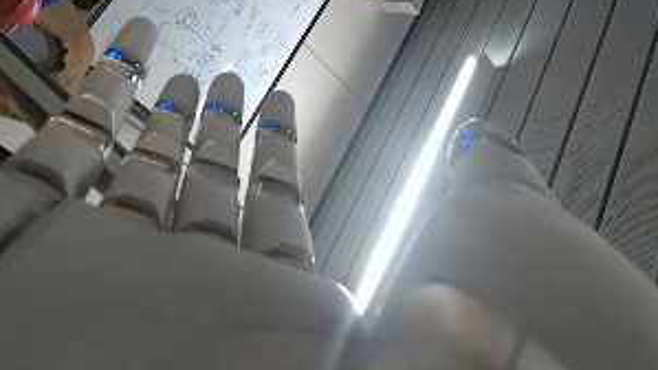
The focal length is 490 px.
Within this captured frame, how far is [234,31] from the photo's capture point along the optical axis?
202.9 cm

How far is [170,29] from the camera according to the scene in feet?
6.213

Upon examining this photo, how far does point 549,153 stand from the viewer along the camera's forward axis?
5.951 feet

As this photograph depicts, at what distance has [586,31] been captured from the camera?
6.441 ft

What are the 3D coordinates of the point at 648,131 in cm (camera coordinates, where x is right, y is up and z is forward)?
(101.2, 17.0, 160.0)

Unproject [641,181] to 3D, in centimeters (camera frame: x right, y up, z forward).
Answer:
(94.5, 2.1, 154.5)

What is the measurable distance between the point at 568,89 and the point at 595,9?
15.00 inches

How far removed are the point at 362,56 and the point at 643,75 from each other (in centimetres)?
133.8

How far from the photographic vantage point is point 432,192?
2.042 metres

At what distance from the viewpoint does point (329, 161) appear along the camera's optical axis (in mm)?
2634

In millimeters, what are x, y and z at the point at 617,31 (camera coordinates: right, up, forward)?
(1094, 548, 1859)

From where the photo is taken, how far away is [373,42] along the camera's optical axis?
266.4 cm

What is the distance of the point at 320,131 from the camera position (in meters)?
2.576

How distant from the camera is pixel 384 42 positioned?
2.702 meters
